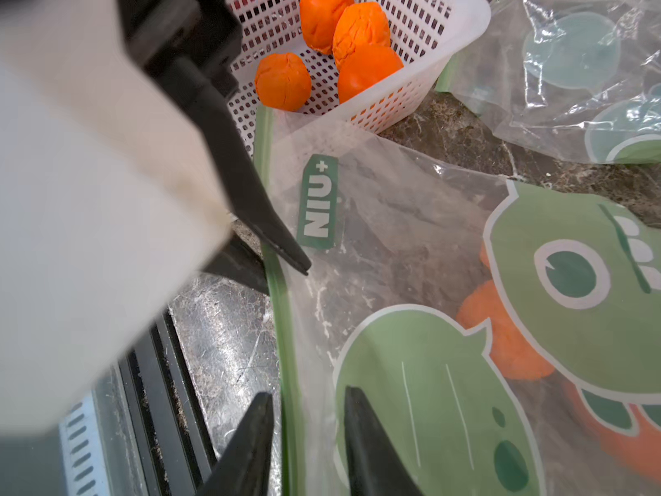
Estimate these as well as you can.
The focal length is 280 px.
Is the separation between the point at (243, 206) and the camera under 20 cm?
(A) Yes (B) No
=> A
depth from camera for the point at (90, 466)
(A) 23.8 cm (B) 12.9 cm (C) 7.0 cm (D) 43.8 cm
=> A
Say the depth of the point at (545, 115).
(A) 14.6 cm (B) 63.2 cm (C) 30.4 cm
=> C
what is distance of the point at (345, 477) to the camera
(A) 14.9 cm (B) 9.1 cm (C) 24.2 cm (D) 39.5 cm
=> A
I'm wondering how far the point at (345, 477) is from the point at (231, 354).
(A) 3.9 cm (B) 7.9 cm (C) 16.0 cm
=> C
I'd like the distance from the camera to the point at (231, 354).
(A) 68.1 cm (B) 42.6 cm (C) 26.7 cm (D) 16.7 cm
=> C
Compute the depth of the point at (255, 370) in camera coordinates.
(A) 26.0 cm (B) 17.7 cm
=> A
